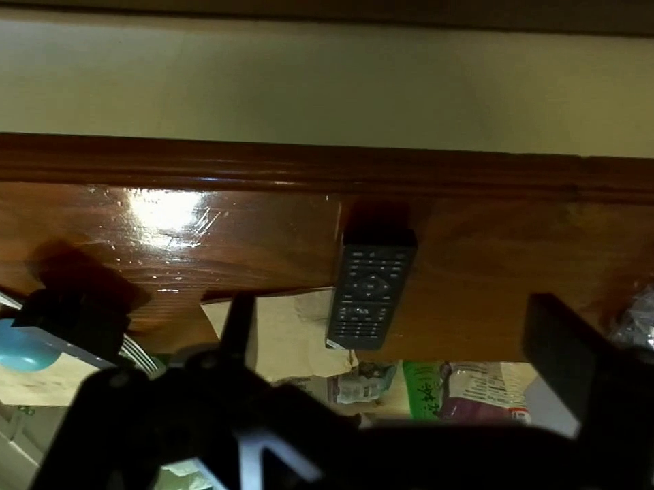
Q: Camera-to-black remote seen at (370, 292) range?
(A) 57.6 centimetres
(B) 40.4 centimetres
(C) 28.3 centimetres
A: B
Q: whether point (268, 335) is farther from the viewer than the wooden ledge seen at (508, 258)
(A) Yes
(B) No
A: A
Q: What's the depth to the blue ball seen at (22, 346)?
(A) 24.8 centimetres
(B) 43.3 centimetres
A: B
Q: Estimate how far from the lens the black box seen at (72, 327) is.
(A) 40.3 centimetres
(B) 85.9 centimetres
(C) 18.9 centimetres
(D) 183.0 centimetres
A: A
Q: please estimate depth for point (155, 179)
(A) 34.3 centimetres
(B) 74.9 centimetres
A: A
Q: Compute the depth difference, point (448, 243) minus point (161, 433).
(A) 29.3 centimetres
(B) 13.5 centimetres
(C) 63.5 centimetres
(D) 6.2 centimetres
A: A
